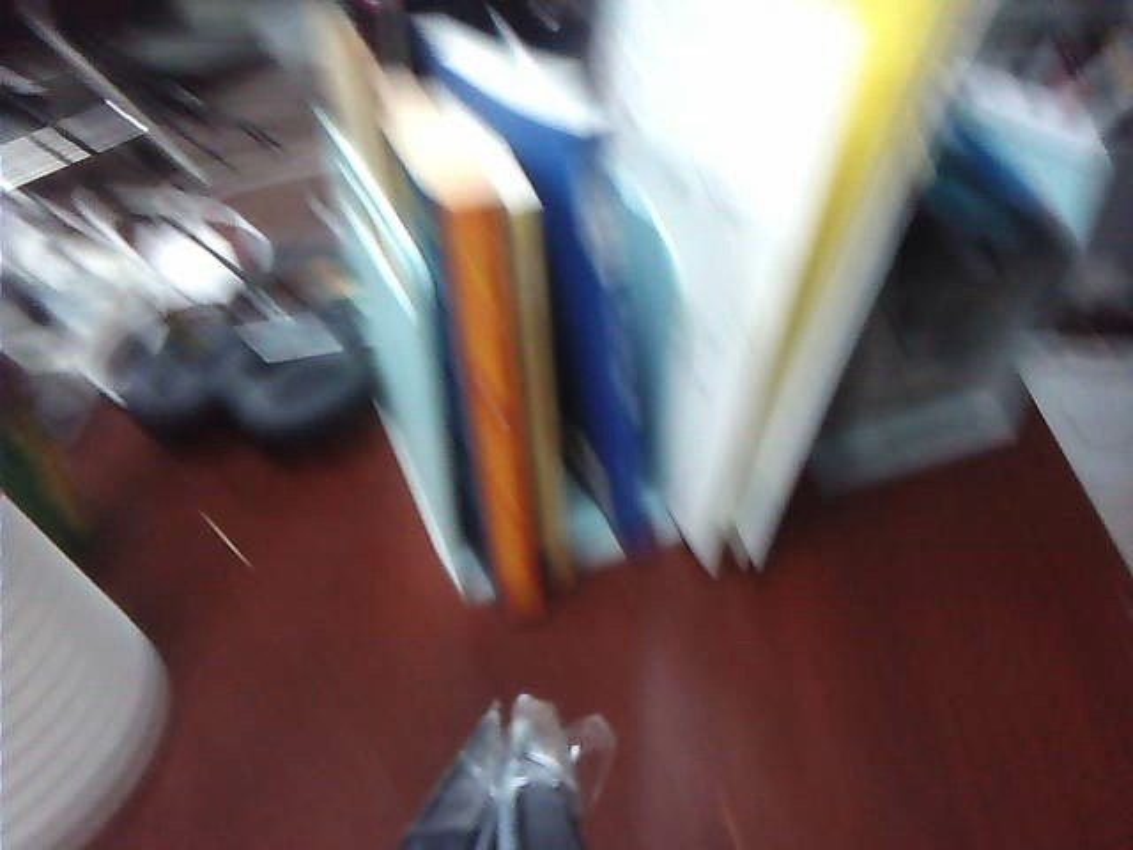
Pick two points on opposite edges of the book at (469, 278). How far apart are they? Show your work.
Real span ~ 21.0 cm
Edges: (419, 84), (539, 548)
Span in the image = sqrt((539 - 419)**2 + (548 - 84)**2) = 479 px
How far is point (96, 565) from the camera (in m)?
0.43
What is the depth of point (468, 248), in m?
0.28
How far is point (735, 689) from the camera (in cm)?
34.6
